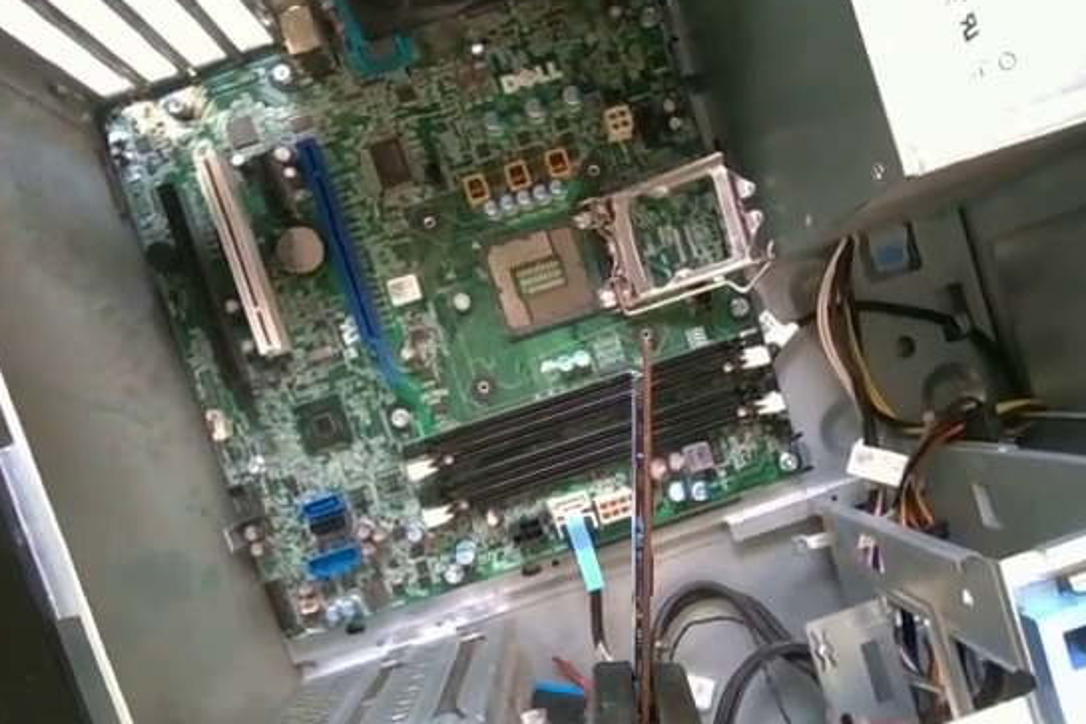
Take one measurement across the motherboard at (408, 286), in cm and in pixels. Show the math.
True size ~ 24.7 cm
Edges: (185, 362), (732, 177)
Size in pixels = sqrt((732 - 185)**2 + (362 - 177)**2) = 577 px
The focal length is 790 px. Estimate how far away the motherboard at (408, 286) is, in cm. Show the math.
Distance from the camera = focal length * true size / size in pixels = 790 * 24.7 / 577 = 33.8 cm
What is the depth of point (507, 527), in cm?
34.9
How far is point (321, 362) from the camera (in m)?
0.342
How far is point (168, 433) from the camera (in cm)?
31.4
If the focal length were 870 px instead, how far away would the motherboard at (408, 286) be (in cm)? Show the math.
Distance from the camera = focal length * true size / size in pixels = 870 * 24.7 / 577 = 37.2 cm
